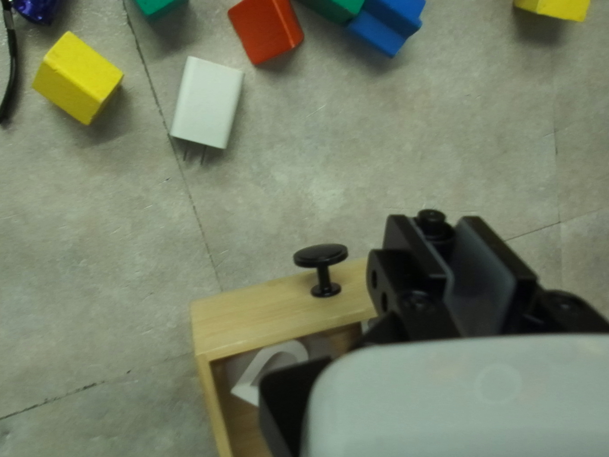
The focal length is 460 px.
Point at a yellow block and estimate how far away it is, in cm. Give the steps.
Pixel: (79, 78)
Opposite edges: (56, 105), (96, 52)
Size in the image = sqrt((96 - 56)**2 + (105 - 52)**2) = 66 px
True size ~ 4.1 cm
Distance from the camera = focal length * true size / size in the image = 460 * 4.1 / 66 = 28.6 cm
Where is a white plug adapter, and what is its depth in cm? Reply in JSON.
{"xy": [207, 103], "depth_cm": 30.5}
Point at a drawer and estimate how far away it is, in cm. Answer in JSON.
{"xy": [274, 310], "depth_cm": 25.4}
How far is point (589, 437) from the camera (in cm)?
6.4
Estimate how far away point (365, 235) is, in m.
0.38
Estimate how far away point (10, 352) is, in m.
0.36
